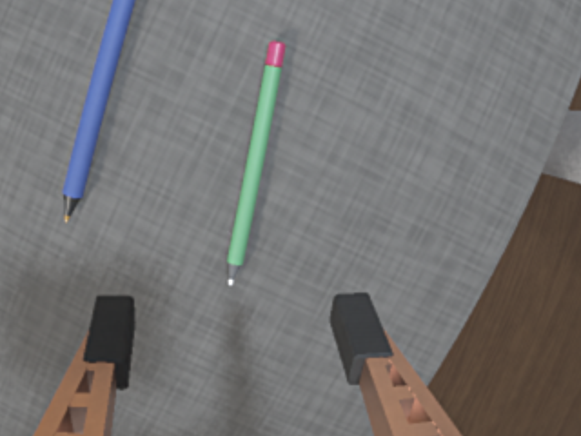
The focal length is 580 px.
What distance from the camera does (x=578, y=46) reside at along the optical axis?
0.917ft

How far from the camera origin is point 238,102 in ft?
0.899

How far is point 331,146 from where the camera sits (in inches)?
11.07

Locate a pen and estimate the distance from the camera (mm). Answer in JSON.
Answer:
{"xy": [255, 157], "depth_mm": 272}

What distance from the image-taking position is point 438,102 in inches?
11.04

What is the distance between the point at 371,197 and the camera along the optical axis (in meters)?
0.288
